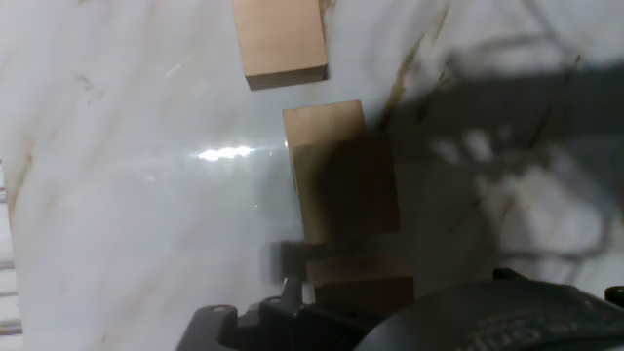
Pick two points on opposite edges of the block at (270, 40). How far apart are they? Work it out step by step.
True size ≈ 4.9 cm
Opposite edges: (240, 45), (322, 33)
Size in the image = √((322 - 240)² + (45 - 33)²) = 83 px
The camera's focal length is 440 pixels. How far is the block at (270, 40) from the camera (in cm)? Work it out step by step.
Distance = focal length · true size / size in the image = 440 · 4.9 / 83 = 26.0 cm
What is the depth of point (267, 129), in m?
0.309
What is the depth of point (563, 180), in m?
0.328
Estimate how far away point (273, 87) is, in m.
0.305
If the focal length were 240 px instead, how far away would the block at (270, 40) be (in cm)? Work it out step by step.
Distance = focal length · true size / size in the image = 240 · 4.9 / 83 = 14.2 cm
